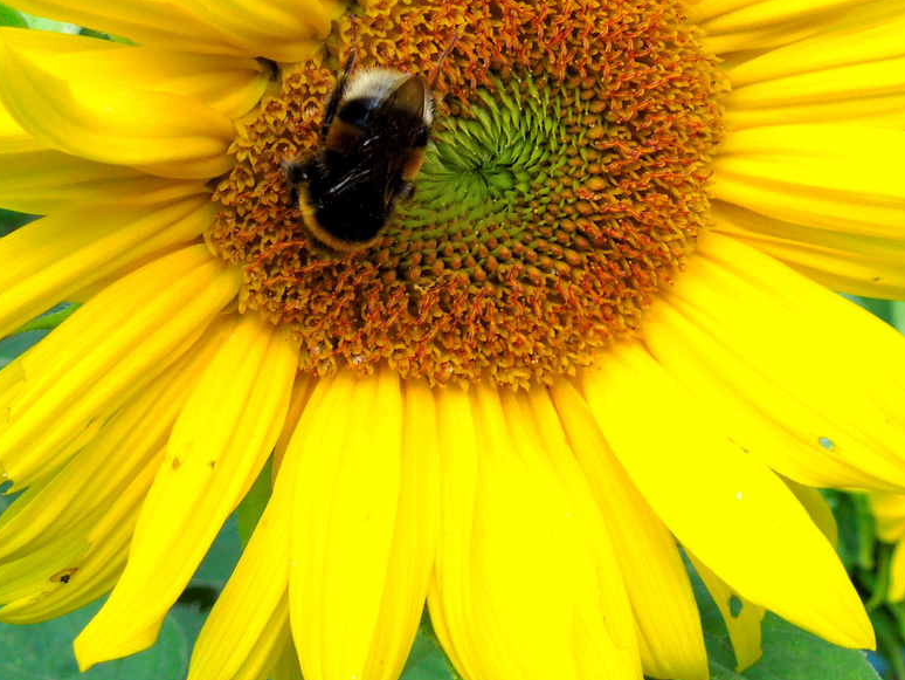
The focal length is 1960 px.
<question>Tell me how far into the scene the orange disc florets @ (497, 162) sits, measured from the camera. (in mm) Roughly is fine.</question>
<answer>~248 millimeters</answer>
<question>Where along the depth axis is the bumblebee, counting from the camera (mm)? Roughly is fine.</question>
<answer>~228 millimeters</answer>
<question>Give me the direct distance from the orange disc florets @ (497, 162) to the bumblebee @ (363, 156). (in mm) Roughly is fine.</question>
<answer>~26 millimeters</answer>
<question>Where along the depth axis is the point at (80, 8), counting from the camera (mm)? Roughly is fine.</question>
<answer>~204 millimeters</answer>
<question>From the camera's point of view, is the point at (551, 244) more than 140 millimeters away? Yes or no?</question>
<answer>yes</answer>
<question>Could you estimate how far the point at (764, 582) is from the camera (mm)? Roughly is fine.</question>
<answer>~221 millimeters</answer>
